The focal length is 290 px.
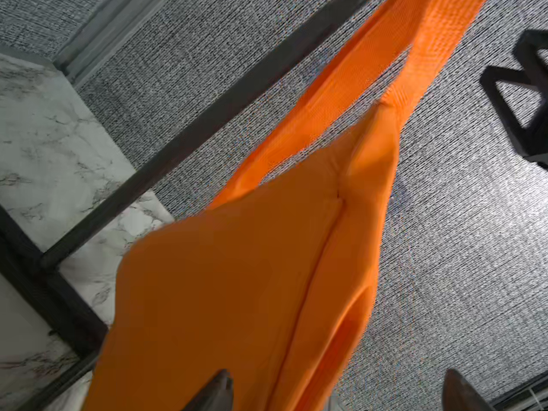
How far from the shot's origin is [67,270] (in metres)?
0.350

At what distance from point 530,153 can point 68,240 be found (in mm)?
403

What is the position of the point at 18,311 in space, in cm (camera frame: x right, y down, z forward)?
(-21.4, 8.6, 29.6)

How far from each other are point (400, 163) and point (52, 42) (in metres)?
0.587

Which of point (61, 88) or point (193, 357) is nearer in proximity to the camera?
point (193, 357)

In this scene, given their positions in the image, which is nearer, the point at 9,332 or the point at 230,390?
the point at 230,390

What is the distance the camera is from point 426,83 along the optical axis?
160 millimetres

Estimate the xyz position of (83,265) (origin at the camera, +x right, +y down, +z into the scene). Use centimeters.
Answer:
(-20.3, 6.4, 36.7)

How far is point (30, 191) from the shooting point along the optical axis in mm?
373

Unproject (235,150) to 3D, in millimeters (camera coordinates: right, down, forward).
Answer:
(-63, -93, 561)

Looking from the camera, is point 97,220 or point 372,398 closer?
point 97,220

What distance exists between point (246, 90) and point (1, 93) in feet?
1.129

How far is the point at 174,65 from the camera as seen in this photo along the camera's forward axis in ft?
1.806

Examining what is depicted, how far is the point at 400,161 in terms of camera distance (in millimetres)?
494

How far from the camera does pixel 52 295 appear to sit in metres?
0.302

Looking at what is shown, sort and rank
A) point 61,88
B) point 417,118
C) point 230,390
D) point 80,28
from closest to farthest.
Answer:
point 230,390, point 417,118, point 61,88, point 80,28

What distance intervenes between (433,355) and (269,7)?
0.690 metres

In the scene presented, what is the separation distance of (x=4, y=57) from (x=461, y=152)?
0.673 m

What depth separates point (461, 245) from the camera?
49.4cm

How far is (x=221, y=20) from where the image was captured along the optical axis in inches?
20.40

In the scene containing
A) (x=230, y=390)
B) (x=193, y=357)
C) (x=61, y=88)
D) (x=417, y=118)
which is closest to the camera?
(x=230, y=390)

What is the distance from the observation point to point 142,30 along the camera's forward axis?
550 mm

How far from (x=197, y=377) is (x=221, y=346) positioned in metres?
0.018
